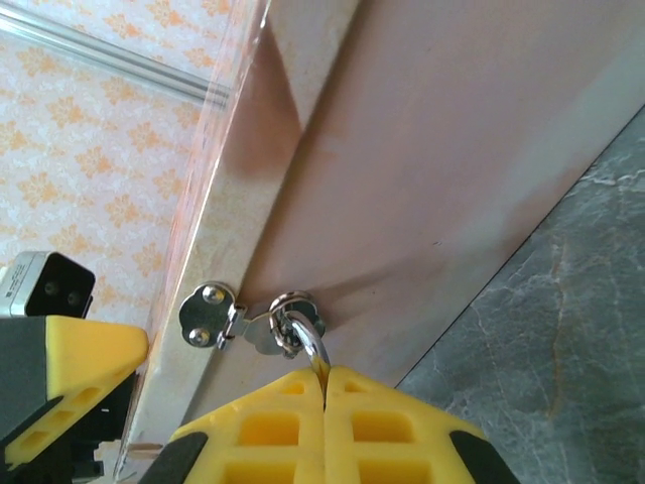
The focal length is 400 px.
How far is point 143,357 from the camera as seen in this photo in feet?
0.550

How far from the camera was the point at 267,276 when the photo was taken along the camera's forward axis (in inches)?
3.91

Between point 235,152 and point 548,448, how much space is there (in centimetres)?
9.6

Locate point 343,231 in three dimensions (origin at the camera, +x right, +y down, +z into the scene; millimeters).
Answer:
(4, -2, 95)

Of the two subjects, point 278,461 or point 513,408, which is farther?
point 513,408

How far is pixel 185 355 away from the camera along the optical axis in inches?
4.53

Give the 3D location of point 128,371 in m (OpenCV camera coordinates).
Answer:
(-0.084, 0.056, 0.165)

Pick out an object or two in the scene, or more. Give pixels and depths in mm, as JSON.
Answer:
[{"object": "padlock", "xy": [314, 350], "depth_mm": 92}, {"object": "tin", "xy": [454, 151], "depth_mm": 87}]

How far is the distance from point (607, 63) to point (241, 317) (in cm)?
10.0

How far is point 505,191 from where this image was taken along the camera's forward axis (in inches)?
3.80

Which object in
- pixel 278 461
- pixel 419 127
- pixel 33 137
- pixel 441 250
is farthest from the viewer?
pixel 33 137

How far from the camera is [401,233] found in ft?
0.325

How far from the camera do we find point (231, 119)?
7.2 cm

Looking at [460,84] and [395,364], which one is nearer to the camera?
[460,84]

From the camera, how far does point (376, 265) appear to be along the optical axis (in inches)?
4.11

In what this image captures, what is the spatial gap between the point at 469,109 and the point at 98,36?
2.601ft

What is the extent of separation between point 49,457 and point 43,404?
0.076 meters

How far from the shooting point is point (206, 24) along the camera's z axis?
1.967 feet
